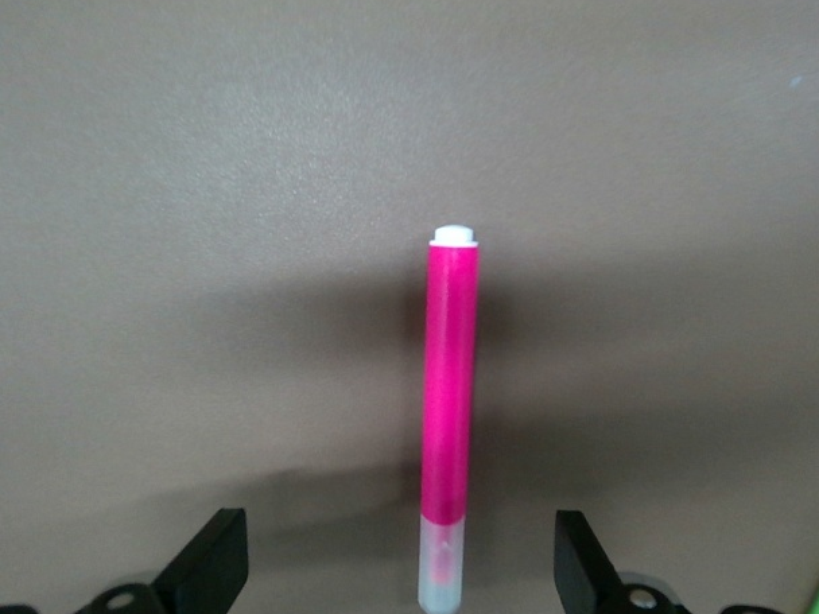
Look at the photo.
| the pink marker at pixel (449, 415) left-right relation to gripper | Right. |
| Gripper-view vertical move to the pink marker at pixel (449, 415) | Up. |
